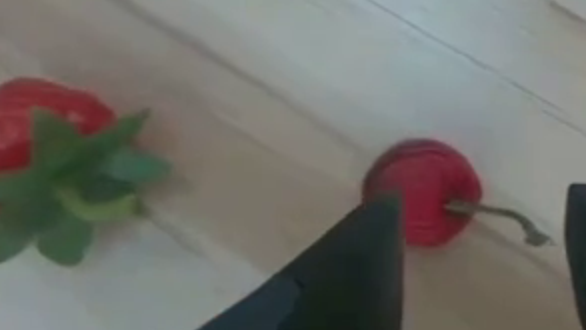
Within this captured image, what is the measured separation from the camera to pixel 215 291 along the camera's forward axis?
0.15 m

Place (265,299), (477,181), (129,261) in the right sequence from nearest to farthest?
(265,299)
(477,181)
(129,261)

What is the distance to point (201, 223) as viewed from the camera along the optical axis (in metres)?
0.16

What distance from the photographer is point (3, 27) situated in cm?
17.0

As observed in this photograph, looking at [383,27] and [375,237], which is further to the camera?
[383,27]

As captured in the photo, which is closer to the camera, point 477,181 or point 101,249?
point 477,181

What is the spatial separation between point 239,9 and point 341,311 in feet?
0.35

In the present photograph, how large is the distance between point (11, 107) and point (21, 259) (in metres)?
0.04

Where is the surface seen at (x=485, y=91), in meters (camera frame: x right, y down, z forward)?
(0.044, -0.017, 0.143)

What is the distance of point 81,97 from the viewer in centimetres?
14.7

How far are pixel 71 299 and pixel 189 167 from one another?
0.04 m

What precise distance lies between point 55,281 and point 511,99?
0.365 feet

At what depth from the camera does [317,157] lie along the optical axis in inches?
5.95

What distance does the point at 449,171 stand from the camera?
0.13m

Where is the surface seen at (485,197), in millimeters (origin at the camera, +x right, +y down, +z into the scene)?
(43, 7, 142)

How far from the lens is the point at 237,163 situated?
155mm

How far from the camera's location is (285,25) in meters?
0.15

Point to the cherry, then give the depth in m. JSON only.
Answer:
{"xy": [417, 193], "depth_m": 0.134}
